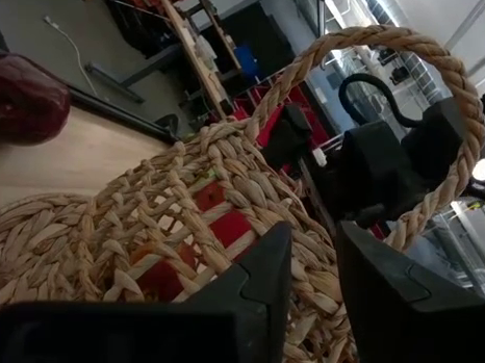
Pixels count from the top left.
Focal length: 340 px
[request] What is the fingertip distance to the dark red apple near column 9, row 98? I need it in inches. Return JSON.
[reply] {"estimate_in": 11.4}
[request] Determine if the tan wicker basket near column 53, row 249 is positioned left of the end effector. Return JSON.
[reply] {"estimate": true}
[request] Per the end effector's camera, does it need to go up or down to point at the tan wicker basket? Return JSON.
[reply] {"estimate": "down"}
